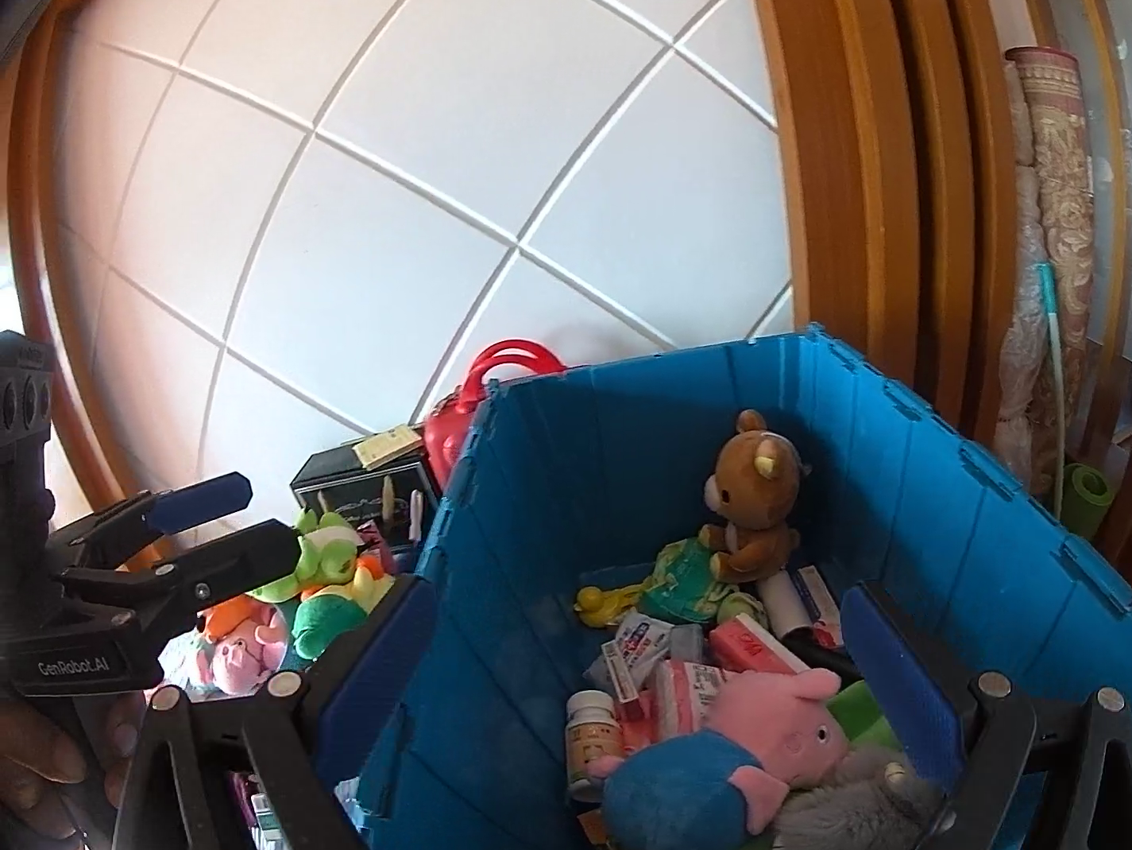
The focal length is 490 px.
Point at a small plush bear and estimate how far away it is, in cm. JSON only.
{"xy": [752, 488], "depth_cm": 51.0}
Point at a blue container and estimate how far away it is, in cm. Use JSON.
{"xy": [585, 470], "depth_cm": 62.5}
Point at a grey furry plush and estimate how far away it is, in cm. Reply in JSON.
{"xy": [849, 832], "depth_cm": 21.4}
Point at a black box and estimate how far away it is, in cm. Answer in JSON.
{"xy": [333, 480], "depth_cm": 69.7}
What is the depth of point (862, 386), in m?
0.45
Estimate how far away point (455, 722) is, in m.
0.24
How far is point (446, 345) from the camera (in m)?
0.77
